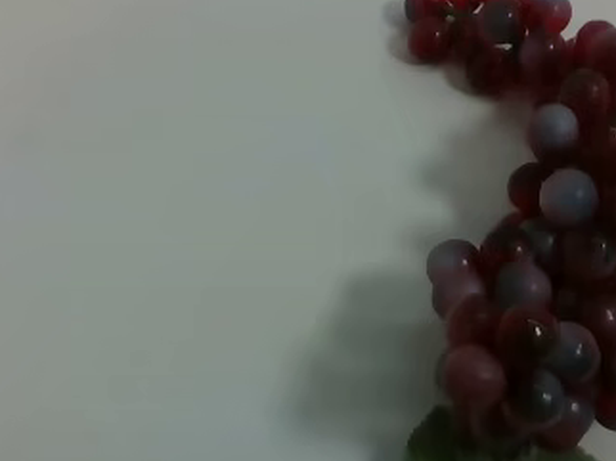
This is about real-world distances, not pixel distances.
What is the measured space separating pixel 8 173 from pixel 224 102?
0.09 meters

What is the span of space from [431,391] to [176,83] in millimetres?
170

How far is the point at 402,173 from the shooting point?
458mm

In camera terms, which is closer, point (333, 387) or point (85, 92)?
point (333, 387)

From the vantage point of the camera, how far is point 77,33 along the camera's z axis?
495 millimetres

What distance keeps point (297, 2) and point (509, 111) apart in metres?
0.10

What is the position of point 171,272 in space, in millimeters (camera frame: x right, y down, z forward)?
(-50, 15, 428)

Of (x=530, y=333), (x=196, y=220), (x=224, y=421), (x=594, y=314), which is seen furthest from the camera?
(x=196, y=220)

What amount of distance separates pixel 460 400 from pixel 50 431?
14.5 centimetres

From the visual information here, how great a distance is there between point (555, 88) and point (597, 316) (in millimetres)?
123

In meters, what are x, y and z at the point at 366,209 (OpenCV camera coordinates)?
(0.022, -0.008, 0.447)

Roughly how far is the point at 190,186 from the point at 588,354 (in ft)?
0.59

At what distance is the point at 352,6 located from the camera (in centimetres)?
51.0

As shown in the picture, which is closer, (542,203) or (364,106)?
(542,203)

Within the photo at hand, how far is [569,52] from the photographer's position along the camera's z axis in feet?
1.45

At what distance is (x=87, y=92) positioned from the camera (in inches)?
18.77

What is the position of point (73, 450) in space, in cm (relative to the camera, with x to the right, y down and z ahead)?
(-7.8, 7.3, 38.7)

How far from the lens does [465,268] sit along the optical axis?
374 mm

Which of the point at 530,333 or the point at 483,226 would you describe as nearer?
the point at 530,333

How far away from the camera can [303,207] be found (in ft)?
1.47

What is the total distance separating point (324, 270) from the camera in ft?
1.41

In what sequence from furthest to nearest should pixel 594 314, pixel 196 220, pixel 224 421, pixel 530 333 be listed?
pixel 196 220, pixel 224 421, pixel 594 314, pixel 530 333

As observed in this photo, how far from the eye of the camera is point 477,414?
1.098 feet
